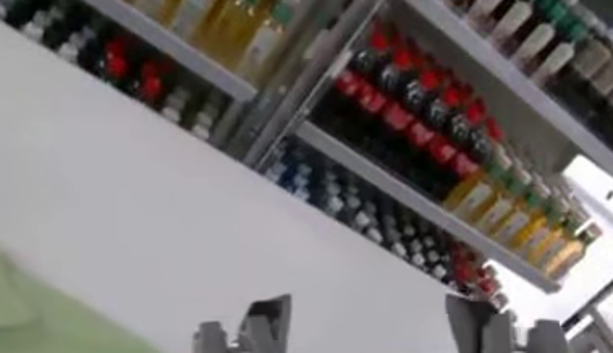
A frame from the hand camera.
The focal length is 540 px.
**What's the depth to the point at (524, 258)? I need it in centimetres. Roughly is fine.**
approximately 139 centimetres

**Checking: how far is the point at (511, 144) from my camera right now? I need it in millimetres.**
approximately 1458 millimetres

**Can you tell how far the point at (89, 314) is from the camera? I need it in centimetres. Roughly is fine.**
approximately 36 centimetres

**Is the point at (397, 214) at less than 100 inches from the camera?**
yes

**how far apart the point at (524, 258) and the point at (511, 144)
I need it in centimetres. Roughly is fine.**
approximately 31 centimetres

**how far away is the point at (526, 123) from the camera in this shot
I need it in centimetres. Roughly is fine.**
approximately 158 centimetres

